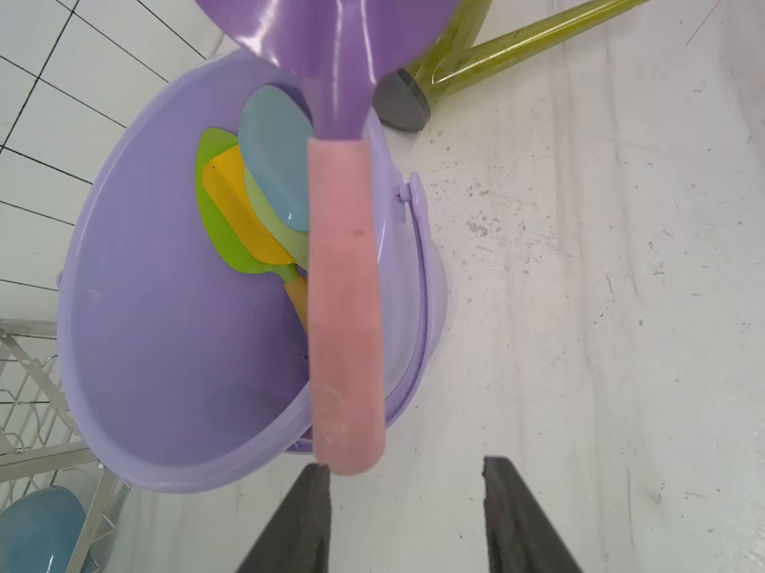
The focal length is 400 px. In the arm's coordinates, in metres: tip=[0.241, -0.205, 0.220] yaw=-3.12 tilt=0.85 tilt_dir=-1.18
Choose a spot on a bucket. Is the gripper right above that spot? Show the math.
Bucket: pixel (182, 337)
Where the gripper would land: (504, 419)
Gap right in the picture ≈ -0.178 m
Gap up in the picture ≈ 0.048 m
Picture right, in the arm's axes = (cos(yaw), sin(yaw)) = (cos(-3.12), sin(-3.12)) = (-1.000, -0.022)
Picture up, in the arm's axes = (-sin(yaw), cos(yaw)) = (0.022, -1.000)
Move = gap right × picture right + gap up × picture up = -0.178 × (-1.000, -0.022) + 0.048 × (0.022, -1.000) = (0.179, -0.044) m
Target = tip + move = (0.241, -0.205) + (0.179, -0.044) = (0.420, -0.249) m
Length of the move = √(0.179² + (-0.044)²) = 0.184 m
Lined up (within 0.02 m)? 0.184 ≥ 0.02, so no
